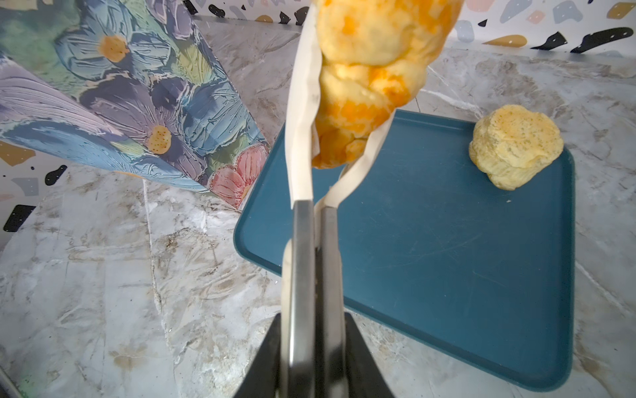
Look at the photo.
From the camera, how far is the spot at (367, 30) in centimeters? I'd estimate 7.7 centimetres.
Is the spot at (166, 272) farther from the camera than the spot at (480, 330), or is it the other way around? The spot at (166, 272) is more distant.
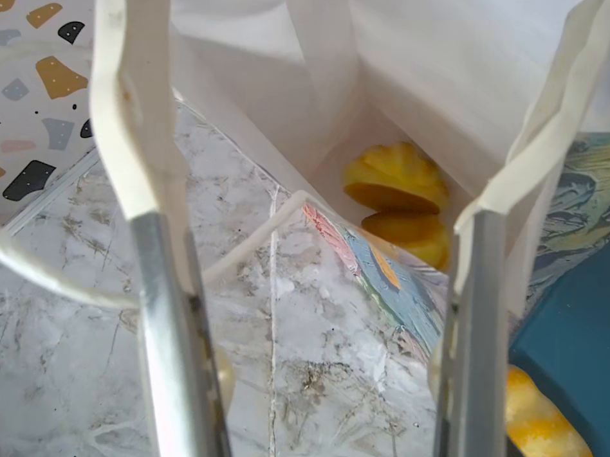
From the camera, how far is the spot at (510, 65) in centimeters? I'd estimate 20.7 centimetres.
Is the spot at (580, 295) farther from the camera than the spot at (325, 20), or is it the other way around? The spot at (580, 295) is more distant.
